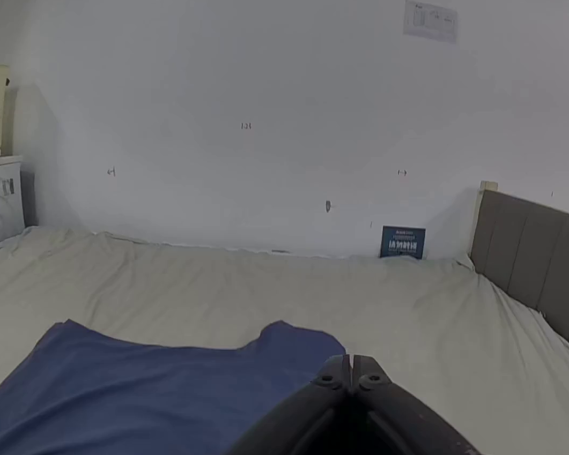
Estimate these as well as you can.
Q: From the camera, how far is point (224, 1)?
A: About 101.0 centimeters
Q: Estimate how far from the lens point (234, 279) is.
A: About 87.2 centimeters
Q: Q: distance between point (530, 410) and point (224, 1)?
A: About 153.8 centimeters
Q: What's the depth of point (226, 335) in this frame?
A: About 59.7 centimeters
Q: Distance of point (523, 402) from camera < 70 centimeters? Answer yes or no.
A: Yes
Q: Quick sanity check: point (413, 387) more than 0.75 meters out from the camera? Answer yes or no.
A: No
